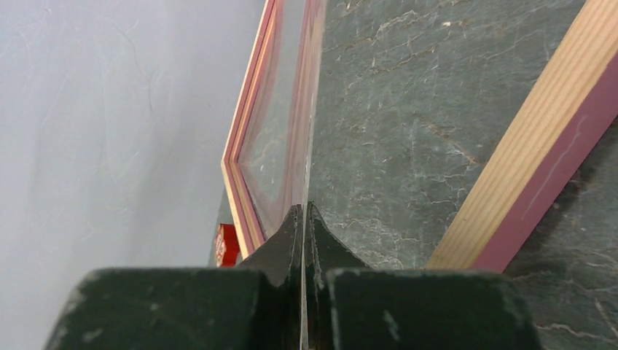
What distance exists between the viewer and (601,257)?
3.67 inches

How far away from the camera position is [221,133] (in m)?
0.61

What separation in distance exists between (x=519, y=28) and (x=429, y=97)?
4.8 cm

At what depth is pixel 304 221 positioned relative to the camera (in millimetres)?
119

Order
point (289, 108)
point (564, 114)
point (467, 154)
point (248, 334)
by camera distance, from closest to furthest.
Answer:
point (248, 334) < point (564, 114) < point (467, 154) < point (289, 108)

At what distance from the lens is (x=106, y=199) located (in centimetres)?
56.8

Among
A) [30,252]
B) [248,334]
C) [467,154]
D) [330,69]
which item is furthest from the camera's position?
[30,252]

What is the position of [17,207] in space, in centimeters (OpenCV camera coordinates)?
(-48.4, 5.2, 52.1)

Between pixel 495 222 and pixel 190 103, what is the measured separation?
572 millimetres

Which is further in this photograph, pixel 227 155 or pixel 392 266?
pixel 227 155

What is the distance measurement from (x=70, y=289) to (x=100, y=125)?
0.32 m

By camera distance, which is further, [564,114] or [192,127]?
[192,127]

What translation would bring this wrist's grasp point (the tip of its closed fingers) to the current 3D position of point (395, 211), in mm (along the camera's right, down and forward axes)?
(50, 2, 24)

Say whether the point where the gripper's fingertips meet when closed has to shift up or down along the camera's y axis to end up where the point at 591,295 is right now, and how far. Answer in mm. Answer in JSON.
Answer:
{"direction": "down", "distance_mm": 19}

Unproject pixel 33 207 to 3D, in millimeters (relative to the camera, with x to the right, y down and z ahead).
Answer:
(-464, 53, 530)

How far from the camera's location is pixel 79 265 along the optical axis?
0.58 m

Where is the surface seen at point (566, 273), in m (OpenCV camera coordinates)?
(0.083, 0.031, 0.100)

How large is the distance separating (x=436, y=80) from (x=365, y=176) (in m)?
0.07

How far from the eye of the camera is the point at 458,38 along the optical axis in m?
0.15

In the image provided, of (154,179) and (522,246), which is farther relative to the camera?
(154,179)

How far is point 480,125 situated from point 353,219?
9.7cm

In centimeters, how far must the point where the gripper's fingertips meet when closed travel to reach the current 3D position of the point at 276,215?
17.9

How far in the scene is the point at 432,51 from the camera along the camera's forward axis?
16.8 centimetres

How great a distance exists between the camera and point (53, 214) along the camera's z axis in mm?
543

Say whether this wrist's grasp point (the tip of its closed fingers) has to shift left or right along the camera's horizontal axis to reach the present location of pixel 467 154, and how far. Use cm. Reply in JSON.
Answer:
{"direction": "right", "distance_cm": 7.2}

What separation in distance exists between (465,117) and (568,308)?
8.2 cm

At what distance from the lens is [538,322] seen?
0.10 metres
